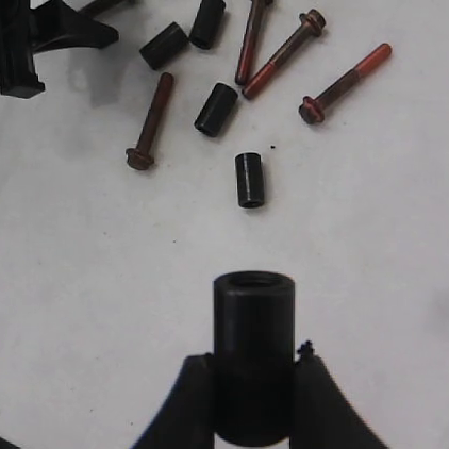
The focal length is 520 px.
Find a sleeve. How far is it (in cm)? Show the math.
Location: (253, 319)
Endpoints: (253, 271), (253, 446)
Span in pixels = 446 - 271 = 175 px
Actual span ≈ 3.6 cm
Distance from the camera = focal length · actual span / span in pixels = 520 · 3.6 / 175 = 10.7 cm
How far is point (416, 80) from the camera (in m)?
0.357
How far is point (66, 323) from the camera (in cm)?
36.7
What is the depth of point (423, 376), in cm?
31.5
